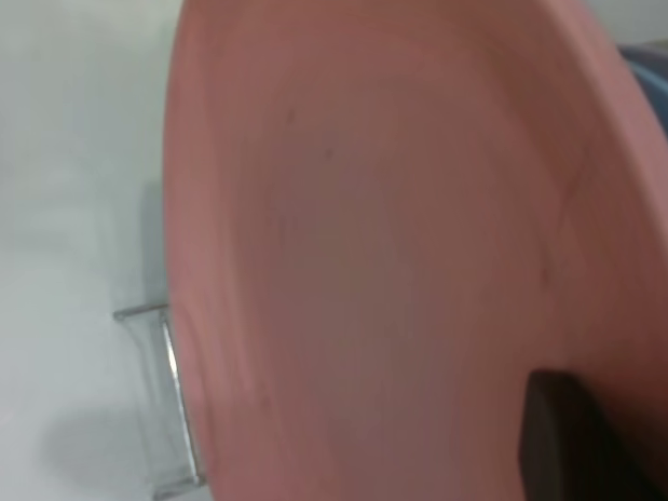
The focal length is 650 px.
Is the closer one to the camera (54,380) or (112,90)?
(54,380)

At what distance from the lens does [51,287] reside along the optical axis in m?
0.32

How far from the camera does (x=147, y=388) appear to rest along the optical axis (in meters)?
0.32

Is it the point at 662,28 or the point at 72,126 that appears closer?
the point at 72,126

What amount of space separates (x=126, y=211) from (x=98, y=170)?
0.03 meters

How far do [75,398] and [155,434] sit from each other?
4.1 cm

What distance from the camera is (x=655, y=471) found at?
0.323 feet

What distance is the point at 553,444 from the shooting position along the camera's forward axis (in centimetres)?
10.1

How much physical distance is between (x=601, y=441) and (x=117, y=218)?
11.16 inches

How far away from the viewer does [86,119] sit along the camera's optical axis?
1.124 feet

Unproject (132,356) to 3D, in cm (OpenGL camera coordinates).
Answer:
(-9.8, -5.2, -32.1)

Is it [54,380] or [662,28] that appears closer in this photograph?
[54,380]

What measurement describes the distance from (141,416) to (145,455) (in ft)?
0.06

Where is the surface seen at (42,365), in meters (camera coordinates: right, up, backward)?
(-0.134, -0.053, -0.305)

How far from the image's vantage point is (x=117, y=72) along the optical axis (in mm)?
355

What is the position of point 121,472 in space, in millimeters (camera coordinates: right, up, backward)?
(-99, -103, -306)

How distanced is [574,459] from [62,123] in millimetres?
313

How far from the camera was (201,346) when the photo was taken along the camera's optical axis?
0.29 meters

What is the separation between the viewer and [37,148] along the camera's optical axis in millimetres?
329

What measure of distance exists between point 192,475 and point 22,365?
9.4 centimetres

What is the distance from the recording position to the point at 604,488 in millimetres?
87

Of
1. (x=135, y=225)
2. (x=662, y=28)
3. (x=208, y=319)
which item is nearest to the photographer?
(x=208, y=319)

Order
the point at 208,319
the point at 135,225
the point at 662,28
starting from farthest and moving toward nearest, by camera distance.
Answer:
the point at 662,28 > the point at 135,225 > the point at 208,319
